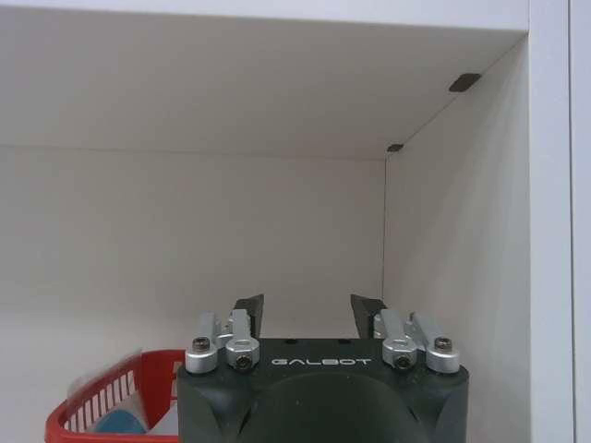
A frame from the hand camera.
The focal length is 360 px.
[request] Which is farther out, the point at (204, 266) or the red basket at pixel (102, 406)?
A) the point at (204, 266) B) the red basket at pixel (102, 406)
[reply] A) the point at (204, 266)
